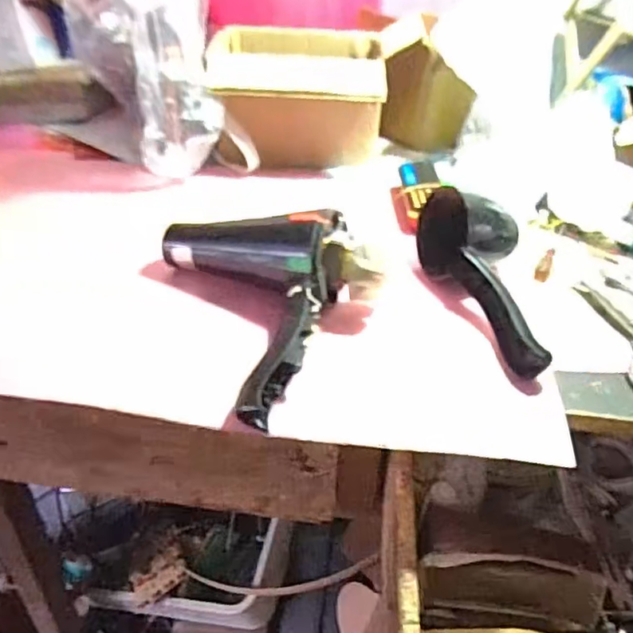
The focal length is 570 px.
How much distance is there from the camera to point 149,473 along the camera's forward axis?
557mm

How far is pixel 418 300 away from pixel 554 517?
0.234m

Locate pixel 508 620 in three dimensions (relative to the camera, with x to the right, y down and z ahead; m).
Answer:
(0.157, 0.249, 0.471)

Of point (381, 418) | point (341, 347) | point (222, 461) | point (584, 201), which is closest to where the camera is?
point (381, 418)

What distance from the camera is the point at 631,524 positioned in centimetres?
55.1

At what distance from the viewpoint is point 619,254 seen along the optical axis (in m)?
0.599

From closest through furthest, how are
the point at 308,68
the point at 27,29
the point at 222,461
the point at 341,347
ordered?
the point at 341,347
the point at 222,461
the point at 308,68
the point at 27,29

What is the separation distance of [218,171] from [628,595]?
636 millimetres

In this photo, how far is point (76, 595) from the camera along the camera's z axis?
90.2 centimetres

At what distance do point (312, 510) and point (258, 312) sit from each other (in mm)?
210

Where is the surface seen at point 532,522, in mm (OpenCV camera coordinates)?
(199, 189, 527)

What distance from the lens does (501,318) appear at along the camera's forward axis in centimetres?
47.9

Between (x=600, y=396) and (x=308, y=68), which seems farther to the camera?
(x=308, y=68)

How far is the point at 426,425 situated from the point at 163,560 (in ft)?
2.002

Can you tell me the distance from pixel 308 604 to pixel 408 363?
1.678 feet

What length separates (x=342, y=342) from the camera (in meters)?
0.486

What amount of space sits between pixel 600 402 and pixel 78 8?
2.279ft

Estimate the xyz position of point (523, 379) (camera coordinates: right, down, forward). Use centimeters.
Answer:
(16.3, 5.0, 45.3)

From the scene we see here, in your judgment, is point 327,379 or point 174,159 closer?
point 327,379

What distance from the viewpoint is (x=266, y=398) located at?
42.8cm

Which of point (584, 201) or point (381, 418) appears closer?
point (381, 418)

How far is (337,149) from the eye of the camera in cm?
76.7

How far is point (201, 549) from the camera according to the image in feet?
2.786
